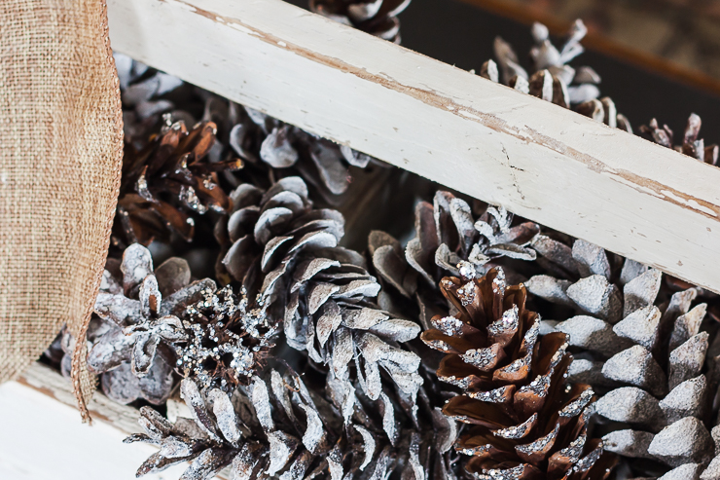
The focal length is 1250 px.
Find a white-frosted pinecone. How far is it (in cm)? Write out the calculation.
Pixel: (290, 450)
Edge pixels: (141, 424), (453, 476)
Span in pixels = √((453 - 141)² + (476 - 424)²) = 316 px
True span ≈ 9.5 cm
Distance = focal length · true span / span in pixels = 1250 · 9.5 / 316 = 37.6 cm
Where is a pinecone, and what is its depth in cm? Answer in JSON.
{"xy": [342, 329], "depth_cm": 37.5}
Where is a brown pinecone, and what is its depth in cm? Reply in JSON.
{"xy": [533, 440], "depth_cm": 35.8}
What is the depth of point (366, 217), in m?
0.455
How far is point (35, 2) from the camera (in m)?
0.398
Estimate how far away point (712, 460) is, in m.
0.364
